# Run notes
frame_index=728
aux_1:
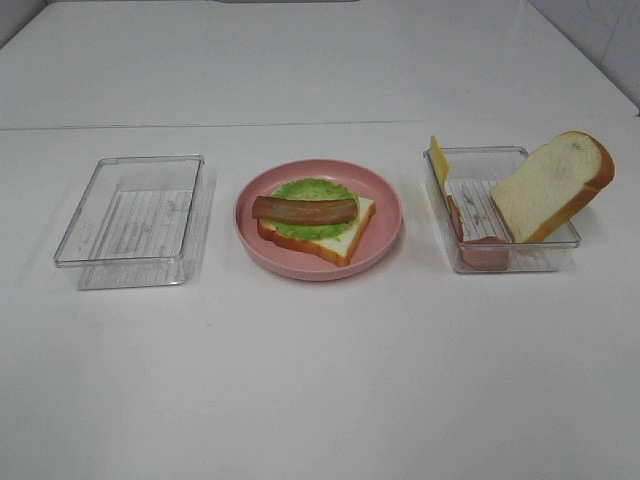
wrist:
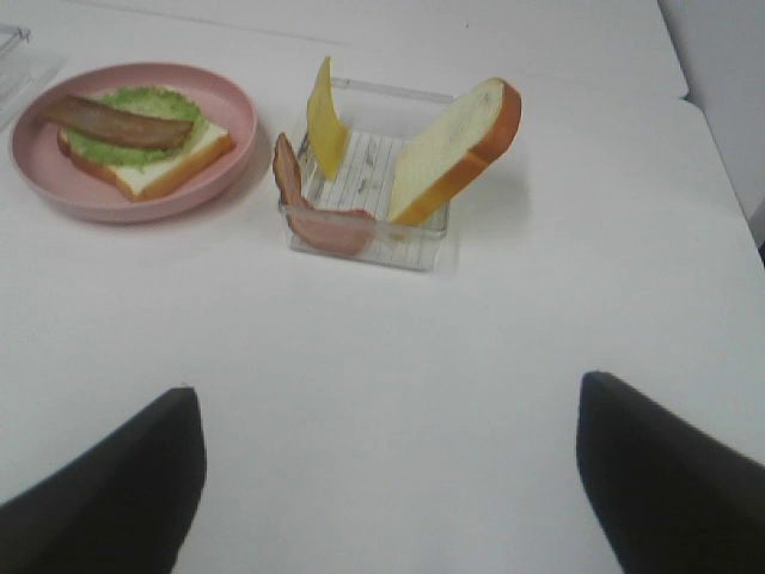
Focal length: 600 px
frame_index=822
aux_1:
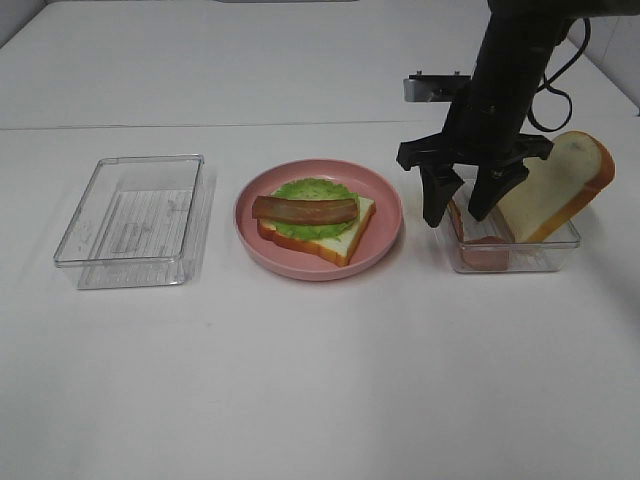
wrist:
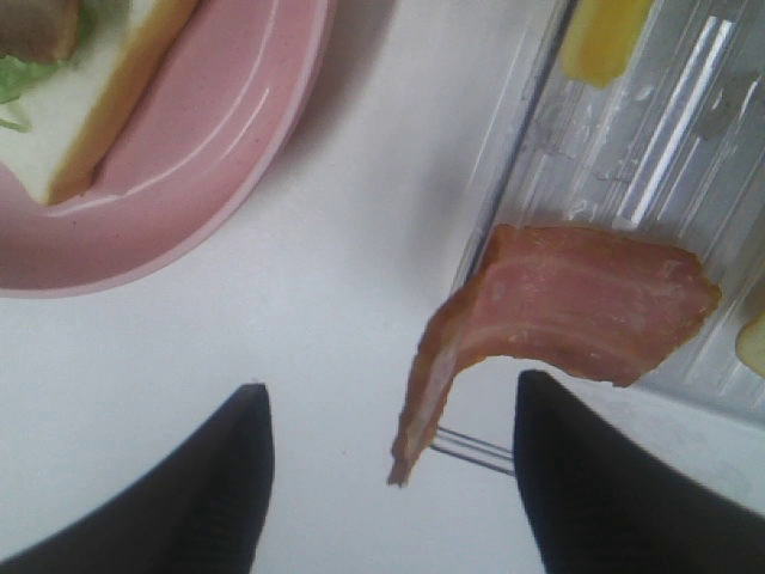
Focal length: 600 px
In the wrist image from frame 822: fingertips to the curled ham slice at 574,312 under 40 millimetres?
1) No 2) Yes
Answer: 1
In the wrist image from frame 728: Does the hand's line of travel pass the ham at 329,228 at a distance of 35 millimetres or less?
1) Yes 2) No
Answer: 2
